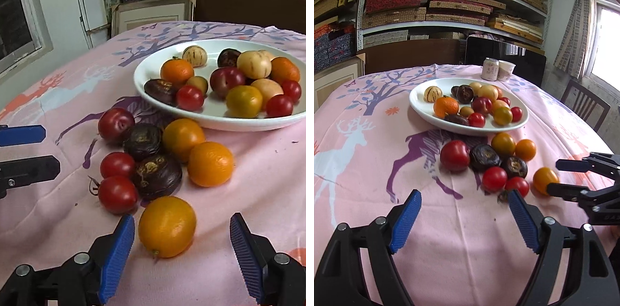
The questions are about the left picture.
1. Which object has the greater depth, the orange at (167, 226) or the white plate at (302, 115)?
the white plate
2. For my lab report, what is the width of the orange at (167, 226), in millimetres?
35 millimetres
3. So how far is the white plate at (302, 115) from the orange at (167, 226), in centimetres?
15.8 centimetres
